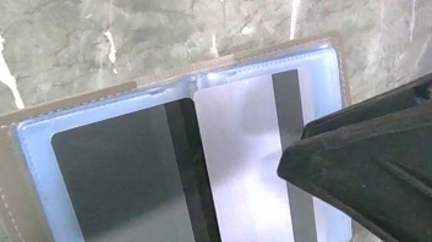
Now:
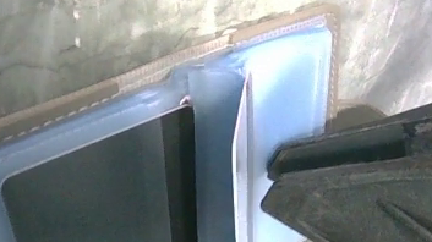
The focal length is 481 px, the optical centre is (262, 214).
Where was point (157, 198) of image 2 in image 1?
[192, 185]
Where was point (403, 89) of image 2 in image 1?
out of view
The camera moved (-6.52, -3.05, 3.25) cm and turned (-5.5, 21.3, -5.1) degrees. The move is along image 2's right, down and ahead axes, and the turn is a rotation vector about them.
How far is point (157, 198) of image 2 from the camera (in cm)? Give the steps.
In image 1: (192, 185)
Lens distortion: small
Corrected for the turn = (192, 185) rotated by (5.5, -21.3, 5.1) degrees = (-7, 115)
Disparity in x = -7 - 157 = -164 px
Pixels from centre = -7 - 262 = -269 px
Depth = (focal length * move right - pixels from centre * move ahead) / disparity = (481 * (-6.52) - (-269) * 3.25) / (-164) = (-3136.12 - (-874.25)) / (-164) = -2261.87 / (-164) = 13.8 cm
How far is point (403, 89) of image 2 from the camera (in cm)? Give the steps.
In image 1: out of view, so can't triangulate
Estimated depth: about 26.0 cm
